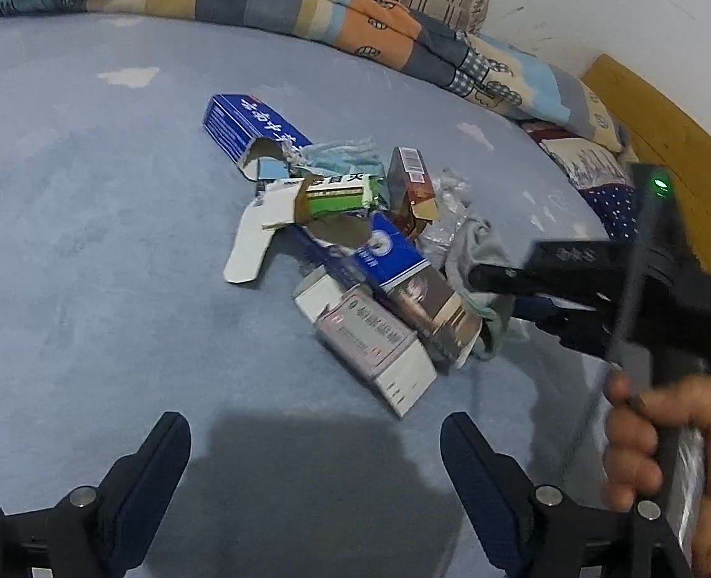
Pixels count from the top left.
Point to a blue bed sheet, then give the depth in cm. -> (37,286), 16.3 centimeters
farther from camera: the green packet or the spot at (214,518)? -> the green packet
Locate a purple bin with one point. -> No purple bin in view, so I can't say.
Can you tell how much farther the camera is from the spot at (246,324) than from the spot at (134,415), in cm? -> 6.0 centimeters
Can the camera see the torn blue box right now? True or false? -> true
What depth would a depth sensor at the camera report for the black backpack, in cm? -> I don't see a black backpack.
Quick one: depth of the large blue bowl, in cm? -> I don't see any large blue bowl in this image.
